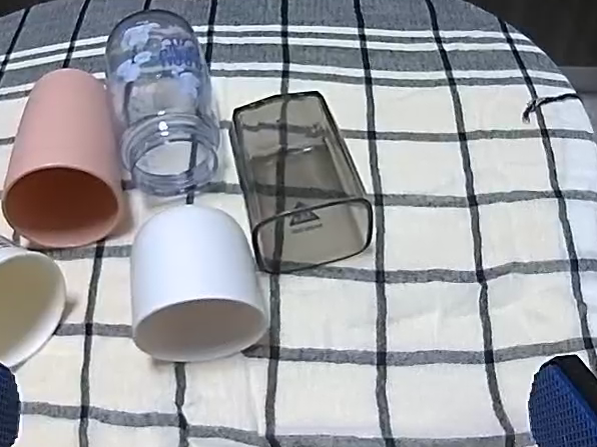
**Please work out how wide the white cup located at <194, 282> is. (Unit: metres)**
0.064 metres.

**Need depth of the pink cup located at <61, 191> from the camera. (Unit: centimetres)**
39.1 centimetres.

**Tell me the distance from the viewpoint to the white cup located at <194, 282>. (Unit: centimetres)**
28.9 centimetres.

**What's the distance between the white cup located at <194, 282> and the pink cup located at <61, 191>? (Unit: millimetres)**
151 millimetres.

